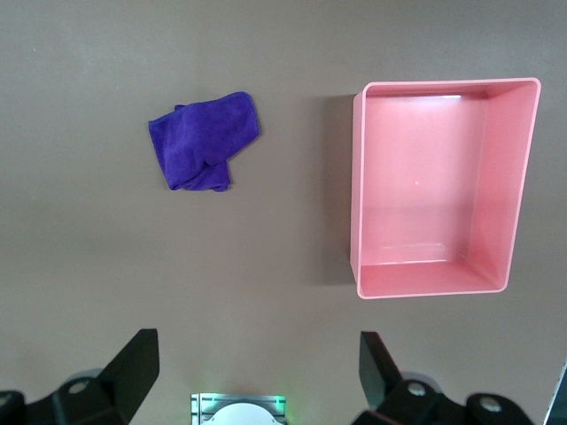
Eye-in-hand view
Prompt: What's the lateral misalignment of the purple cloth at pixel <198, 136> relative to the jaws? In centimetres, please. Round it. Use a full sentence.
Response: Measured sideways from the fingers, the position of the purple cloth at pixel <198, 136> is 12 cm to the left.

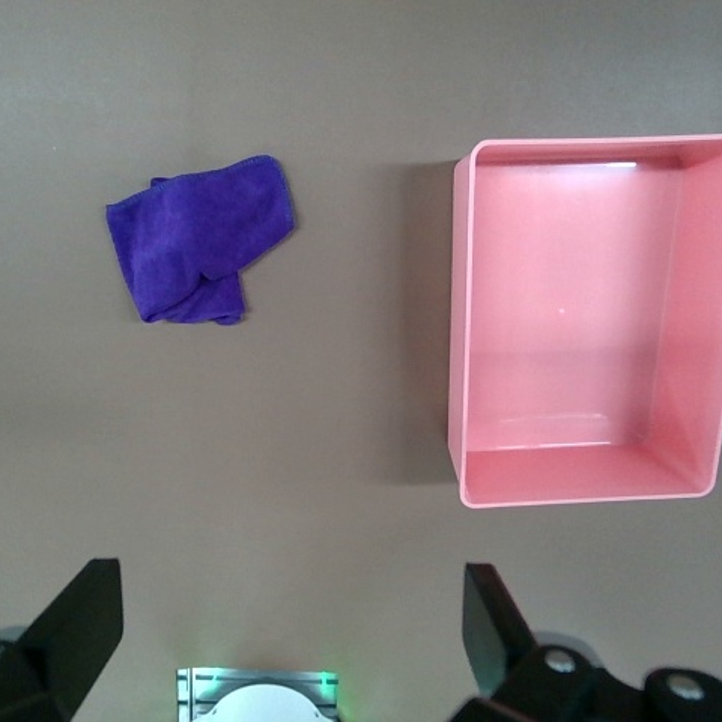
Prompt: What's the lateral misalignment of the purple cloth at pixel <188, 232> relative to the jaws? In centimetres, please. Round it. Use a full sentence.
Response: Measured sideways from the fingers, the position of the purple cloth at pixel <188, 232> is 12 cm to the left.

